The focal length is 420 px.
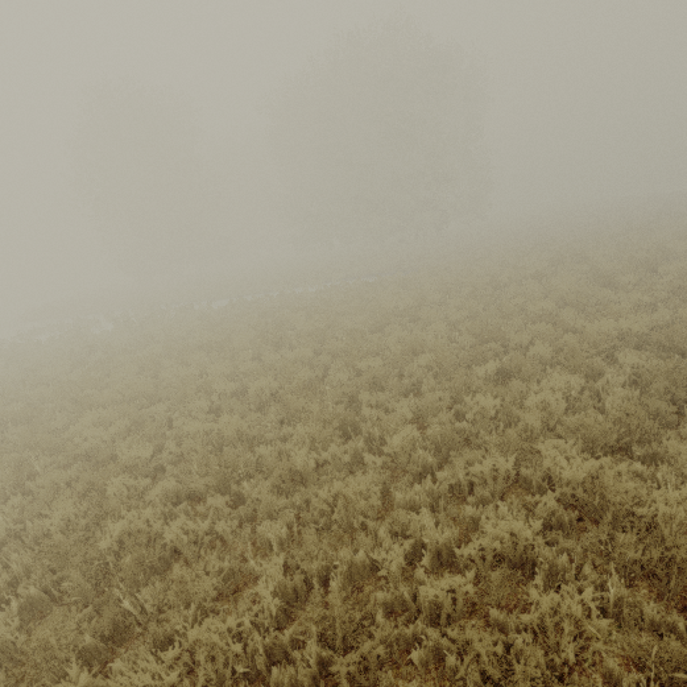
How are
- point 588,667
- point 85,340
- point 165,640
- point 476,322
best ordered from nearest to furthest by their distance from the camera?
point 588,667 < point 165,640 < point 476,322 < point 85,340

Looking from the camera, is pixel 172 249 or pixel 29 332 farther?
pixel 172 249

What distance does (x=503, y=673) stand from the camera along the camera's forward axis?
9.51ft

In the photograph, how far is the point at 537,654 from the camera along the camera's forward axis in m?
2.88

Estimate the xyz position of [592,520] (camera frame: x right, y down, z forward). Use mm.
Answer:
(2767, 1965, 4477)

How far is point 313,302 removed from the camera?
1930 cm

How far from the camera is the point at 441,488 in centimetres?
506

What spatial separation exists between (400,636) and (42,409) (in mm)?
10694

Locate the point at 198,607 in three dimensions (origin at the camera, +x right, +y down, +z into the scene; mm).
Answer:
(-1451, 2650, 4156)

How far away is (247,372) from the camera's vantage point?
32.7ft

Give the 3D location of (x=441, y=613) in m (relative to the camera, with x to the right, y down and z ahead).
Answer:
(0.89, 2.46, 3.68)

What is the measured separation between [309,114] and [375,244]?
522 inches

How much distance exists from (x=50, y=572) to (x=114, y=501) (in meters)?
0.96

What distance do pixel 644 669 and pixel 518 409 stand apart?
391cm

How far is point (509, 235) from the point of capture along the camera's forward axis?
99.3 feet

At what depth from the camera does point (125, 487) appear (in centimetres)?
647

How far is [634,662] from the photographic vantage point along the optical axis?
3.04m

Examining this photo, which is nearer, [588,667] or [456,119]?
[588,667]

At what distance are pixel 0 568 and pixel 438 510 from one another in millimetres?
5187

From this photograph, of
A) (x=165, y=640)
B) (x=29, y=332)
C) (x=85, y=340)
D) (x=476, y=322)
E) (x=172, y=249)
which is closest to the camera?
(x=165, y=640)

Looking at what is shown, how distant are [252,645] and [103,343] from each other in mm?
16321

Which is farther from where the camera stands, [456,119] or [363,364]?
[456,119]
